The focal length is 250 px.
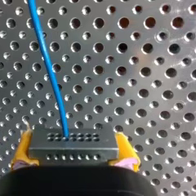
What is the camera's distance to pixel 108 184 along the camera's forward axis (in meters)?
0.08

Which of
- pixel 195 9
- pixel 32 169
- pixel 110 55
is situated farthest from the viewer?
pixel 110 55

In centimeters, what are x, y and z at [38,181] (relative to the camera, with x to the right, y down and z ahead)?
(-1.9, 2.7, 7.7)

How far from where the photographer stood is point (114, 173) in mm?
82

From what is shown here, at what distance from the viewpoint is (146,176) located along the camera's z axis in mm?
266

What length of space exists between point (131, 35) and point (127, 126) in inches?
3.40

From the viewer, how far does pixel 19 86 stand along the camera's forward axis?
24.7cm

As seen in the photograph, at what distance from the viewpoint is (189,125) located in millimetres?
232

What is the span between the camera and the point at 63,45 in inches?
8.63

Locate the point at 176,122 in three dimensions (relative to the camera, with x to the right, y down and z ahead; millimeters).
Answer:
(71, 23, 233)

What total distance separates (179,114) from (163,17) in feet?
0.28

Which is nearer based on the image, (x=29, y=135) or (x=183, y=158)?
(x=29, y=135)

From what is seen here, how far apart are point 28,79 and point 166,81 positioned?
129mm

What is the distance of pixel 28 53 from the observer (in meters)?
0.23

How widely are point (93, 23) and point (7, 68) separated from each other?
3.84 inches

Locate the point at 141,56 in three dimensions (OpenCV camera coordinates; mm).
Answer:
(36, -35, 213)

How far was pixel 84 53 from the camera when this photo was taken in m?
0.22

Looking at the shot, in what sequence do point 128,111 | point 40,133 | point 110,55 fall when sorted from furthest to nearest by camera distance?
point 128,111
point 110,55
point 40,133

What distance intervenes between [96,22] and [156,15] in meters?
0.05

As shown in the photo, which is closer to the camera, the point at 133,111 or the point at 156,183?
the point at 133,111

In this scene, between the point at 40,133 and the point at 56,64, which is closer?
the point at 40,133

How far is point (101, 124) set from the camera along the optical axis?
0.816ft

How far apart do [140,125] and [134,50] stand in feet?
0.24
